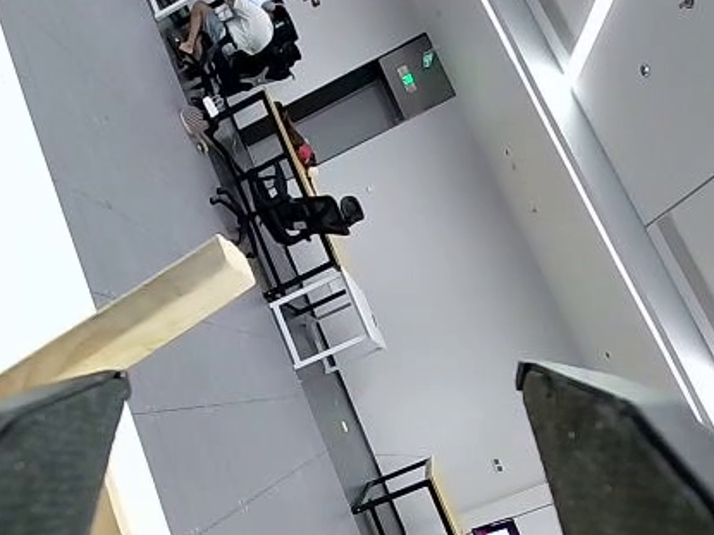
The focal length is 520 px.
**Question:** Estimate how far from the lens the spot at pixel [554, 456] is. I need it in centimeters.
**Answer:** approx. 9 cm

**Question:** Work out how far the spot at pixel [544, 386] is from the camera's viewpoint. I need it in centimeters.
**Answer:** approx. 9 cm

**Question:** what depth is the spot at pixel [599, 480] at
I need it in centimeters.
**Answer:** approx. 7 cm

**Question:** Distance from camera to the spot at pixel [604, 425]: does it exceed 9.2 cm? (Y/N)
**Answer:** N

